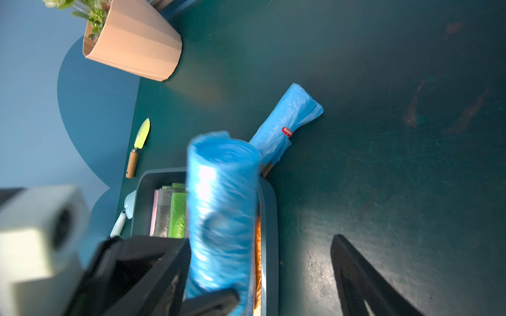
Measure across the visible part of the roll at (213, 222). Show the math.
Actual size ≈ 4.5 cm
Edges: (188, 222), (255, 224)
Apparent size = √((255 - 188)² + (224 - 222)²) = 67 px
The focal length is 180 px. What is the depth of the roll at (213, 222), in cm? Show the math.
Depth = focal length × actual size / apparent size = 180 × 4.5 / 67 = 12.1 cm
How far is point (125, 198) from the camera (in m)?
0.614
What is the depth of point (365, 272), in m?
0.070
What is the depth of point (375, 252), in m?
0.215
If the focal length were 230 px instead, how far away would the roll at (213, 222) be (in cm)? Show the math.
Depth = focal length × actual size / apparent size = 230 × 4.5 / 67 = 15.4 cm
